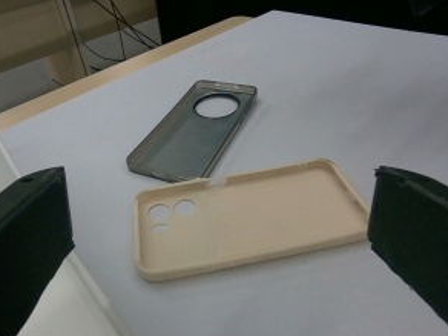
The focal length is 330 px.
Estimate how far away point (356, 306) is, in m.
0.195
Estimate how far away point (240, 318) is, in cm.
19.7
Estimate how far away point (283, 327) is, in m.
0.190
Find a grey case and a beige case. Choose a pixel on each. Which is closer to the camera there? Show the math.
Grey case: at (195, 134), depth ~ 35.0 cm
Beige case: at (252, 220), depth ~ 25.3 cm
Comparison: 25.3 < 35.0
Answer: beige case
